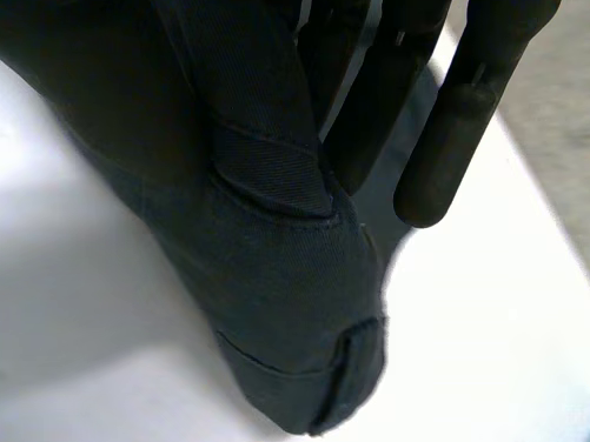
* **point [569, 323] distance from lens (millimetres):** 457
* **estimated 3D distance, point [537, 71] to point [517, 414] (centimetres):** 44.8
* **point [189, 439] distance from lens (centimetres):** 15.7
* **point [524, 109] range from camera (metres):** 0.604
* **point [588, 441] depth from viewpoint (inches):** 14.2
